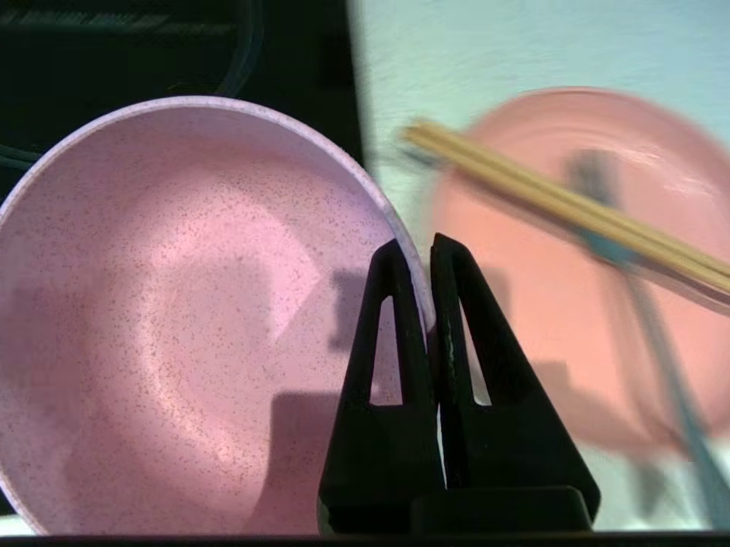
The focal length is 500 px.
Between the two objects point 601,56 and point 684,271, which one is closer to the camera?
point 684,271

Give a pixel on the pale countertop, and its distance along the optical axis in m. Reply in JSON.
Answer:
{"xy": [569, 54], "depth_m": 0.312}

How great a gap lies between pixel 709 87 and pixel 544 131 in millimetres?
141

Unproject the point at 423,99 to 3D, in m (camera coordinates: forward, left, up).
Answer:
(0.285, -0.033, 0.100)

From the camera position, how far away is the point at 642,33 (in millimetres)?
328

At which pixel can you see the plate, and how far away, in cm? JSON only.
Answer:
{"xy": [534, 294], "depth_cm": 24.1}

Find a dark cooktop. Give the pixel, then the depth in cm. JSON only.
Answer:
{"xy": [112, 69], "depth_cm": 27.1}

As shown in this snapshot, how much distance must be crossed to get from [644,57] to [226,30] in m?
0.264

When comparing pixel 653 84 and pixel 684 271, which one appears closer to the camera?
pixel 684 271

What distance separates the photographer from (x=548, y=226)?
0.845 ft

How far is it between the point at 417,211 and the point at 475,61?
0.113 meters

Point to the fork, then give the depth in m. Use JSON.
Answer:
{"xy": [653, 334], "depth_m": 0.236}

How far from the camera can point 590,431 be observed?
0.739 ft

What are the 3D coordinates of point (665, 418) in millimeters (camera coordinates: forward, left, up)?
(224, -139, -67)

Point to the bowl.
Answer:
[182, 319]

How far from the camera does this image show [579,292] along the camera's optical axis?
24.4cm

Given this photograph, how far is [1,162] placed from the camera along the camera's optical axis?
0.809 feet

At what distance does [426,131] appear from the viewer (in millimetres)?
240

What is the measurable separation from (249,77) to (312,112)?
42 millimetres

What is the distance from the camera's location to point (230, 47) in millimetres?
282

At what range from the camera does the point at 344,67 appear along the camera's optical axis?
28.6cm
